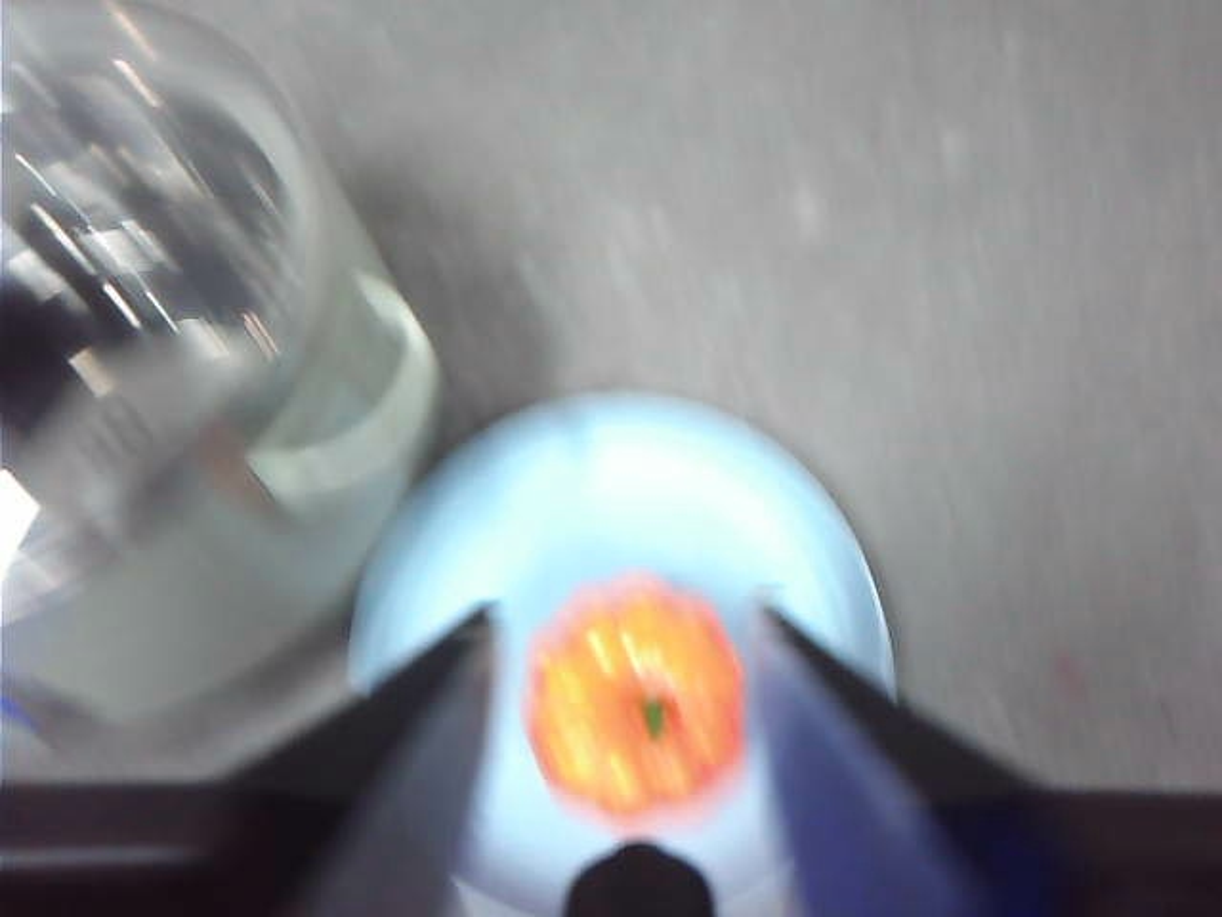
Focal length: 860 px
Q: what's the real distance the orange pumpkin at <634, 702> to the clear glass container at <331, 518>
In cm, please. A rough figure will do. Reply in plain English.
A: About 12 centimeters apart.
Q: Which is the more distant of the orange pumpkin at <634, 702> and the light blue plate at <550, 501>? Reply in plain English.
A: the light blue plate
